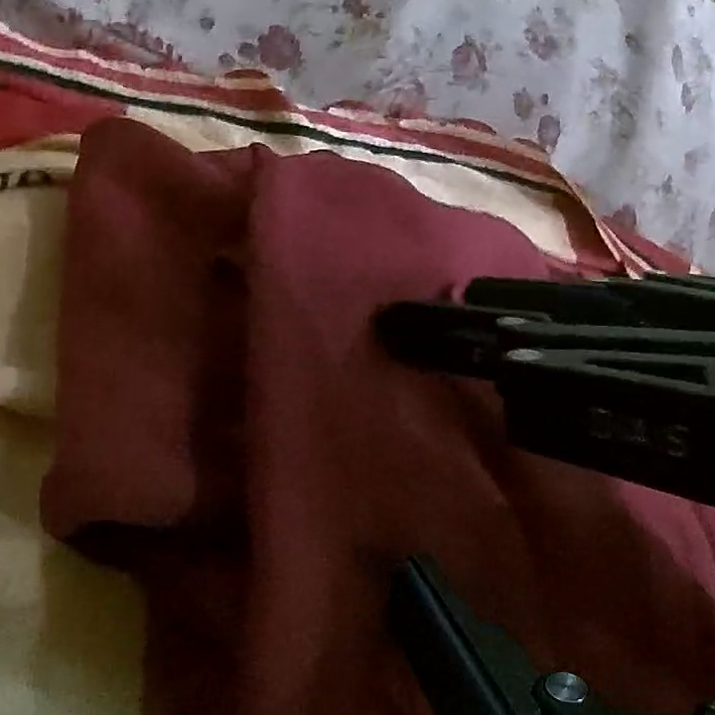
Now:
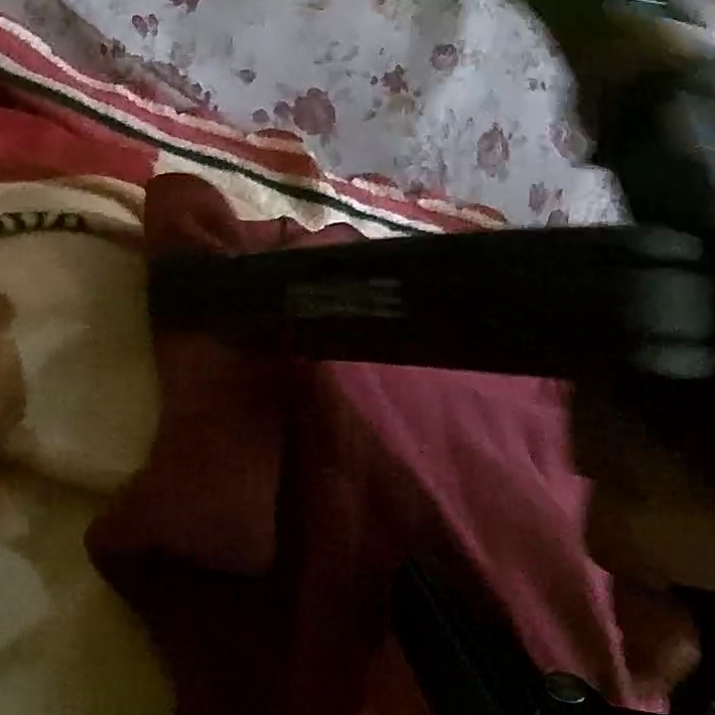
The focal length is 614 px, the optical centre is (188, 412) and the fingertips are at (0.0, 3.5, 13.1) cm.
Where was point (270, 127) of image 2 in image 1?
[237, 68]
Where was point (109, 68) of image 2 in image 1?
[70, 36]
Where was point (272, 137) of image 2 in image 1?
[240, 78]
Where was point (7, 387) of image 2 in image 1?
out of view
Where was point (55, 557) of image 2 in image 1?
[19, 485]
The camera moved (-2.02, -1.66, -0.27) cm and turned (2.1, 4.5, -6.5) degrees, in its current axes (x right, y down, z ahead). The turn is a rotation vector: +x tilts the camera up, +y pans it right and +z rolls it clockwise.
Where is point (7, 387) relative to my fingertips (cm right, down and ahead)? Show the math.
Same point in image 1: out of view, so can't triangulate
Depth by eye ≈ 14.9 cm
Right of the camera = (x - centre x) * depth / focal length = (7 - 188) * 14.9 / 614 = -4.4 cm
Down from the camera = (y - centre y) * depth / focal length = (387 - 412) * 14.9 / 614 = -0.6 cm
From the fingertips = (right, down, depth) - fingertips = (-4.4, -0.6, 14.9) - (0.0, 3.5, 13.1) = (-4.4, -4.1, 1.8) cm
Between the fingers? no
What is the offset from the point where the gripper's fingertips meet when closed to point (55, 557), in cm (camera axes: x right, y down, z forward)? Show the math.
Same point in image 1: (19, 485)
Lens distortion: small
Corrected for the turn = (19, 485) rotated by (-2.1, -4.5, 6.5) degrees = (-44, 487)
Shift in x = -44 - 55 = -99 px
Pixels from centre = -44 - 188 = -232 px
Depth = (focal length * move right - pixels from centre * move ahead) / shift = (614 * (-2.02) - (-232) * (-0.27)) / (-99) = (-1240.28 - 62.64) / (-99) = -1302.92 / (-99) = 13.2 cm
Right of the camera ≈ -3.0 cm
Down from the camera ≈ 3.2 cm
From the fingertips = (right, down, depth) - fingertips = (-3.0, 3.2, 13.2) - (0.0, 3.5, 13.1) = (-3.0, -0.3, 0.1) cm
Between the fingers? maybe
